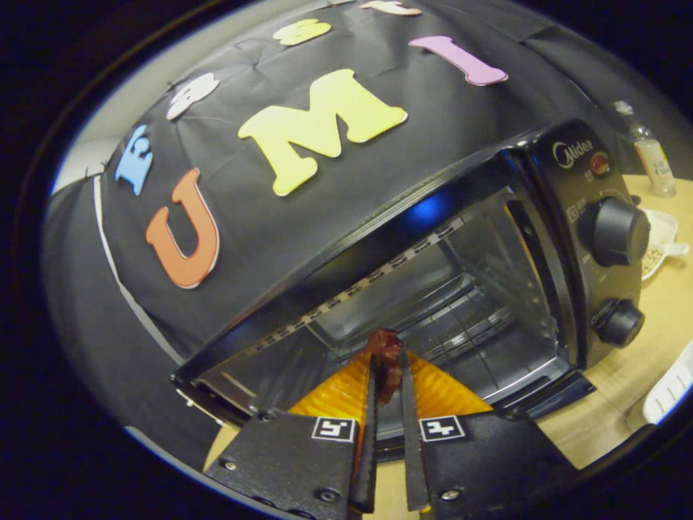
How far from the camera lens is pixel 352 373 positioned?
11.2cm

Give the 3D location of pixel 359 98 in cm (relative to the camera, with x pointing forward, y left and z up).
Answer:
(42.7, -0.4, 44.5)

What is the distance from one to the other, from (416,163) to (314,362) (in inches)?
18.14

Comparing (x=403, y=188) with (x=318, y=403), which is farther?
(x=403, y=188)

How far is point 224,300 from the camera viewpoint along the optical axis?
54.2 centimetres

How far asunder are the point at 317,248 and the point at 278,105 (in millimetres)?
457

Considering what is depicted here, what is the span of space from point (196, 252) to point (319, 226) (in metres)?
0.358

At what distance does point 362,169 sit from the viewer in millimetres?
456

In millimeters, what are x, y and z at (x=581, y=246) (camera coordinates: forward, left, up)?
(53, -88, 7)

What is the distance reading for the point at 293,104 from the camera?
0.451m

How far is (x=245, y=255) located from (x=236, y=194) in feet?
0.553

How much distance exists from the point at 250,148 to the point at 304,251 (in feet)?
1.099

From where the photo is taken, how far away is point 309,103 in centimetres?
44.6

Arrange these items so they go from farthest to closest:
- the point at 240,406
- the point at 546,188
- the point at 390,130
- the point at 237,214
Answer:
the point at 237,214 > the point at 390,130 > the point at 240,406 > the point at 546,188

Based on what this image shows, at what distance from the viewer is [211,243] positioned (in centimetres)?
52.4

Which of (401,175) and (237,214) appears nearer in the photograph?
(401,175)

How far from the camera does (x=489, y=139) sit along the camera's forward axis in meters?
0.393

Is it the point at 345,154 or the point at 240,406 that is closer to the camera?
the point at 240,406

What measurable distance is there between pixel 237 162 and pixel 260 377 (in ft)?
1.759

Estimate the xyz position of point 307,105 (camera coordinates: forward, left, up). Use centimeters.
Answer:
(44.7, 12.1, 43.5)

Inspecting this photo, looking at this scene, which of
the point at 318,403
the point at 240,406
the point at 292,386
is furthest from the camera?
the point at 292,386

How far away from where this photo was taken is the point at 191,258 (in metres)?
0.532

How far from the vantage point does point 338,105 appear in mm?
437
